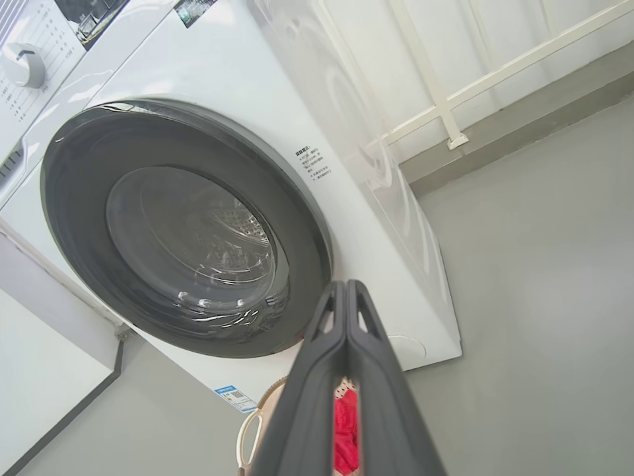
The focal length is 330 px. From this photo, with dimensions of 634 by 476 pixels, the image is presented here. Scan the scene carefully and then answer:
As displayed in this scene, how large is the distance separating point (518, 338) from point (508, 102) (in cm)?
99.8

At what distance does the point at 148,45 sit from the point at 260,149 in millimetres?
181

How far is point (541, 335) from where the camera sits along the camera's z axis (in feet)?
1.746

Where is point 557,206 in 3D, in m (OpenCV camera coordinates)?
(0.576, -0.075, 0.742)

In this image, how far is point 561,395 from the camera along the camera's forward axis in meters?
0.445

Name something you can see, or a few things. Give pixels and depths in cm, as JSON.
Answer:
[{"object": "door", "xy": [189, 238], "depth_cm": 60.6}]

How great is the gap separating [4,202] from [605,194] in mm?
1197

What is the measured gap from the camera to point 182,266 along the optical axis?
657 millimetres

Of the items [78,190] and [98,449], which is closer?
[78,190]

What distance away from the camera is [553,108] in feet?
3.225

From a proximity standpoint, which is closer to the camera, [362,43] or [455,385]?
[455,385]

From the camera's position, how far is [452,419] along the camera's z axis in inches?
20.44

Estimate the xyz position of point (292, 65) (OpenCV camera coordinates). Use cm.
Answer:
(-3.2, -22.2, 41.8)

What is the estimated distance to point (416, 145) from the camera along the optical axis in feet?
4.113

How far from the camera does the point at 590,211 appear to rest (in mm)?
670

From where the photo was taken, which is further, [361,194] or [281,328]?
[281,328]

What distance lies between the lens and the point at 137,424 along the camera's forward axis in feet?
3.950

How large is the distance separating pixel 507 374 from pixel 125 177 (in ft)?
2.247
